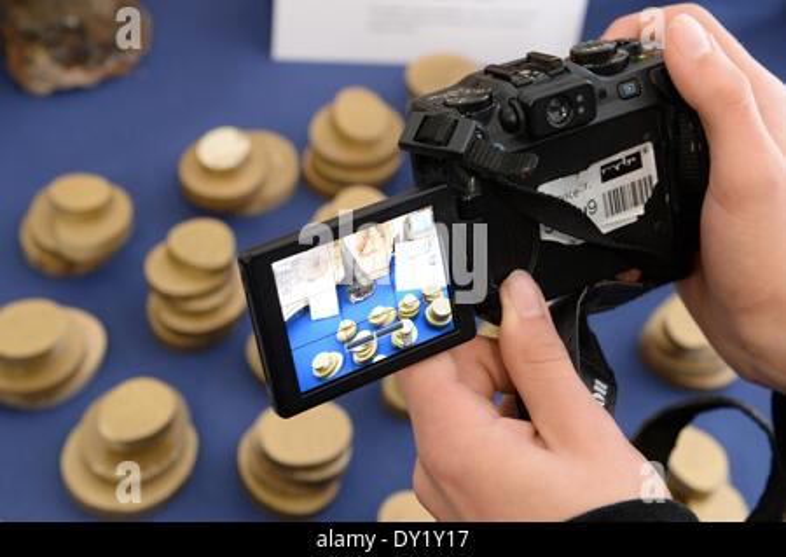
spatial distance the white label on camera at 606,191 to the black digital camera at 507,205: 4.0 cm
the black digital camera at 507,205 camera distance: 53.5 cm
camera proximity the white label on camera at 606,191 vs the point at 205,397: the white label on camera at 606,191
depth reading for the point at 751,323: 58.5 cm
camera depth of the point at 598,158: 54.8 cm
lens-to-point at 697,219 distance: 58.3 cm
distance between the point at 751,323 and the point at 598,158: 9.1 cm
